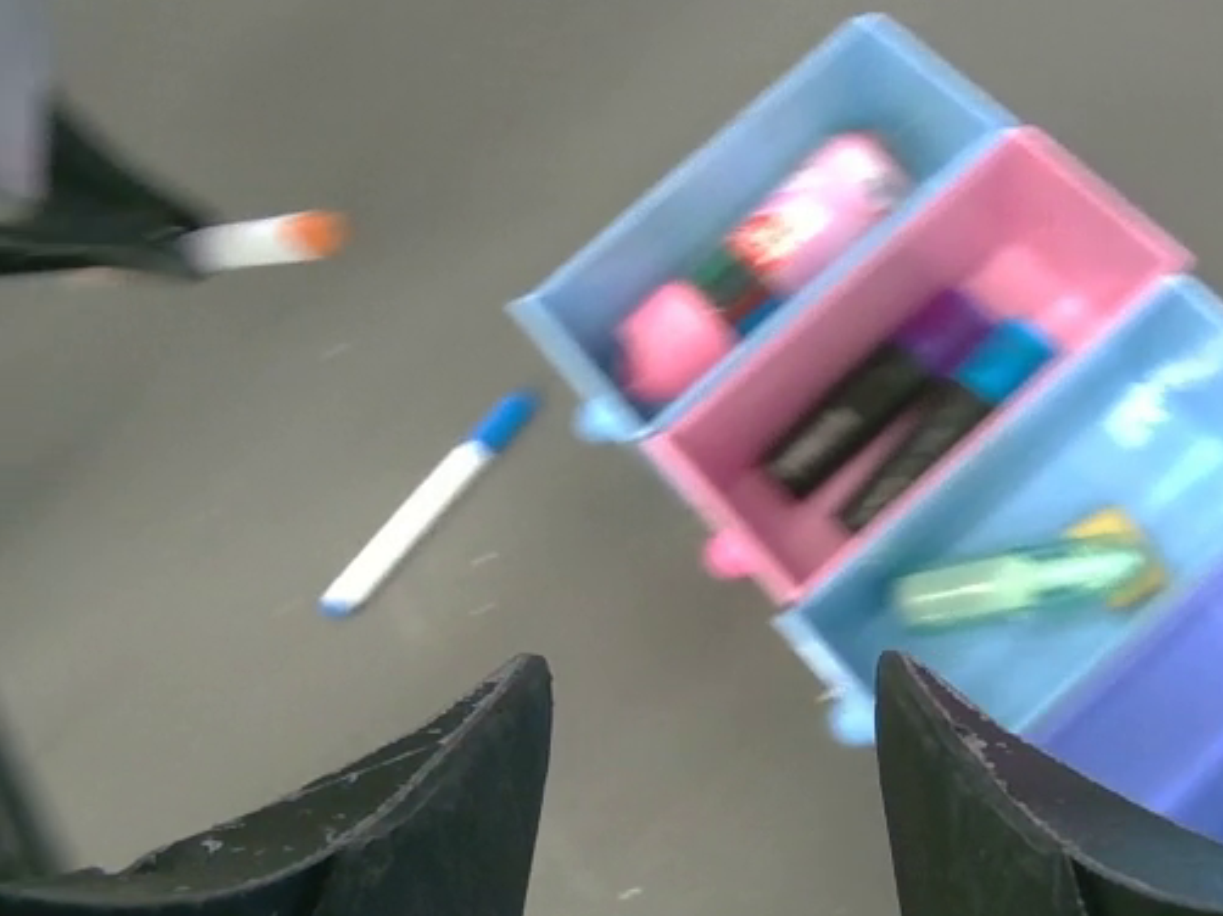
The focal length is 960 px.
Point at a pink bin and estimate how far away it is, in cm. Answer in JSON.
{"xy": [1036, 239], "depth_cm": 36.5}
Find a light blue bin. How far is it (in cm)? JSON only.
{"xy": [873, 76], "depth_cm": 36.0}
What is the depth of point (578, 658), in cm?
38.8
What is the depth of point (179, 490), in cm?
44.4
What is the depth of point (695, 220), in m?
0.367
